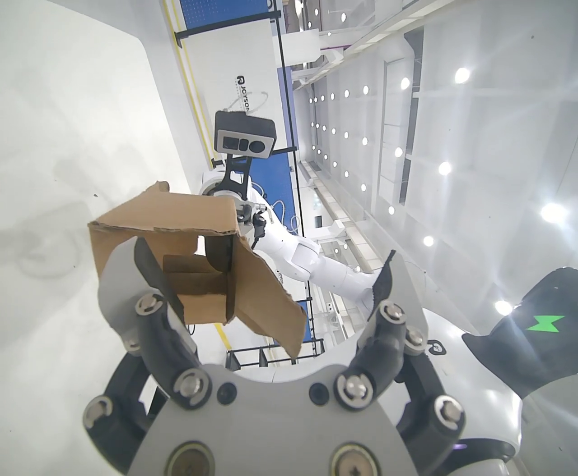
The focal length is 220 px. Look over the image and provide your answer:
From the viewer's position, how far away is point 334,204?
681.0 centimetres

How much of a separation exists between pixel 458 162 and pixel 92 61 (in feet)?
15.27

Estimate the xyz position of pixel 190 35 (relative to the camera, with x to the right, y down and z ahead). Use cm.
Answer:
(-92.7, -224.7, 219.7)

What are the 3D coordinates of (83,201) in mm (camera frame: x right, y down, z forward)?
(-270, -57, 290)

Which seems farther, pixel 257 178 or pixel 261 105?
pixel 257 178

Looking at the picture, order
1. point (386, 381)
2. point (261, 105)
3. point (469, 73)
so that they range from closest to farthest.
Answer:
point (386, 381) → point (261, 105) → point (469, 73)

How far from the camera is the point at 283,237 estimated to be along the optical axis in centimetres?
49.7

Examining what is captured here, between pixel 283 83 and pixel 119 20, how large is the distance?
168.7 cm

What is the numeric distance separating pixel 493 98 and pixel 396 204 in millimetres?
2574

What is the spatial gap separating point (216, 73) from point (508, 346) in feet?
10.30

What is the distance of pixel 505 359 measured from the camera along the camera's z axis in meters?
0.37

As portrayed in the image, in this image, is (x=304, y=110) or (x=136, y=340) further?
(x=304, y=110)

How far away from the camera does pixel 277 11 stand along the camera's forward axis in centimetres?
211.0

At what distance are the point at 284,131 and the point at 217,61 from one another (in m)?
1.06

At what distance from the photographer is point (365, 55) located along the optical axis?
471.0 cm

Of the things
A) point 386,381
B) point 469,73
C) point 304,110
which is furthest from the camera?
point 304,110

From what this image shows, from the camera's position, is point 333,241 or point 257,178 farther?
point 333,241

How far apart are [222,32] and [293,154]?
1.53 meters

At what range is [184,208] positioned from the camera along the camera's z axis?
0.16 metres

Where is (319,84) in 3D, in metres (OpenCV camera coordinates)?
(1.253, -4.559, 6.081)

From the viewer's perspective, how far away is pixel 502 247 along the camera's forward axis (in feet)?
9.89

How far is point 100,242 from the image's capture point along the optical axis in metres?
0.12

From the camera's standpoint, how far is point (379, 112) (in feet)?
15.61
